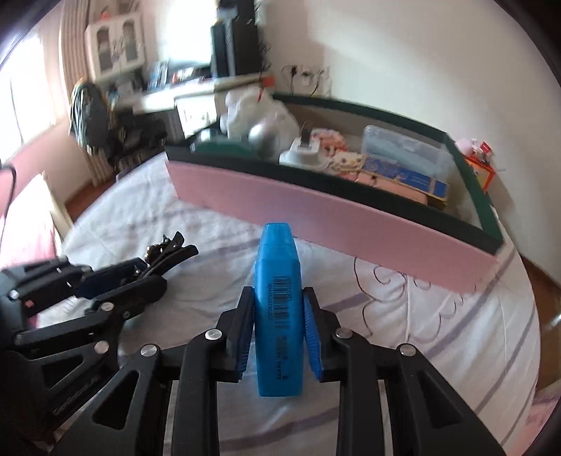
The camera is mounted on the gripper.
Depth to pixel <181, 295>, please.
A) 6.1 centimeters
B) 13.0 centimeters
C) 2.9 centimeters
B
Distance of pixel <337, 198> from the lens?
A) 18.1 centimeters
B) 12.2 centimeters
B
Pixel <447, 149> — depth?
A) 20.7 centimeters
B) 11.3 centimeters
A
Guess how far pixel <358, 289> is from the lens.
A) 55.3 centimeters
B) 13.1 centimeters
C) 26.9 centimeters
B
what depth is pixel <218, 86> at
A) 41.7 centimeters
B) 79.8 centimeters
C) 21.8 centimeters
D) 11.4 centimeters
B
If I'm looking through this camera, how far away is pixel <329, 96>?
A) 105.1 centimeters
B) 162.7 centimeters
A
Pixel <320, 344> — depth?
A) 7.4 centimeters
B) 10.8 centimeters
A
